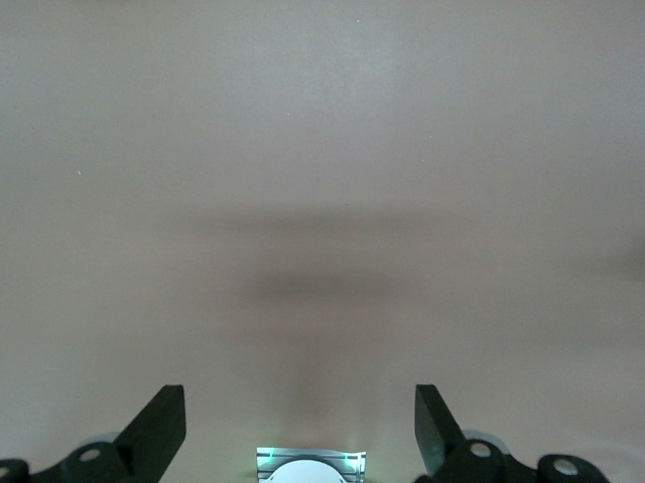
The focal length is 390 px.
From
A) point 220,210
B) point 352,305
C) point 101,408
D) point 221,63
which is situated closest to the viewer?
point 221,63

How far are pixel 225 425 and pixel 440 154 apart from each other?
575mm

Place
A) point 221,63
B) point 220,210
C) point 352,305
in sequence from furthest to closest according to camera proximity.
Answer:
1. point 352,305
2. point 220,210
3. point 221,63

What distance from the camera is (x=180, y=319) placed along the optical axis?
61.7 centimetres

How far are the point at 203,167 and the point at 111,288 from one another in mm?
246

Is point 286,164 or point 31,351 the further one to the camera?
point 31,351

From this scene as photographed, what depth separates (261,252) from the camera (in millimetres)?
579

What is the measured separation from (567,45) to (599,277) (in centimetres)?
33.5

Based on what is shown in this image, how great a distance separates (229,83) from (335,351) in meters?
0.43

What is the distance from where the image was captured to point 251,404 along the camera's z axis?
2.195ft

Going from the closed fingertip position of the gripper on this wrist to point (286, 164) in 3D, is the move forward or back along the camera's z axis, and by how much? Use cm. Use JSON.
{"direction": "forward", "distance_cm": 37.3}

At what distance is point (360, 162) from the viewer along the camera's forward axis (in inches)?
21.07

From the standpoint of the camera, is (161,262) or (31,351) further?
(31,351)

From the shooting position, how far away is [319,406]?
0.67m

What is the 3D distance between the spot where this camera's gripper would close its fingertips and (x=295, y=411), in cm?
55.7

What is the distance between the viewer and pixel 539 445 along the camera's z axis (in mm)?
693

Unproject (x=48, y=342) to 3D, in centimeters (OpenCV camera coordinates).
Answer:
(-45.3, 15.9, 63.3)

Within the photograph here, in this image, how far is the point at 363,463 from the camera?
2.335ft

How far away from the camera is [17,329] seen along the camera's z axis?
2.051 feet

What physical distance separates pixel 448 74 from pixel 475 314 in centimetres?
35.4

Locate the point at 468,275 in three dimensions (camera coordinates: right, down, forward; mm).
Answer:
(215, 44, 588)

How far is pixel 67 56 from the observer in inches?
19.48

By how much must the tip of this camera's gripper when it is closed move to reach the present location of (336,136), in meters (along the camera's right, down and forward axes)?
(0.024, -0.210, 0.360)

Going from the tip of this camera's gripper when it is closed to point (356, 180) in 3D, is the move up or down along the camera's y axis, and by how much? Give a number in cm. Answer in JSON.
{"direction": "up", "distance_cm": 15.3}

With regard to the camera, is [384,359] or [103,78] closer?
[103,78]

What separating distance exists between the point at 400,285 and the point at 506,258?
0.16 metres

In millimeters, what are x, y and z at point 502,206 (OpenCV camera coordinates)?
(252, -56, 554)
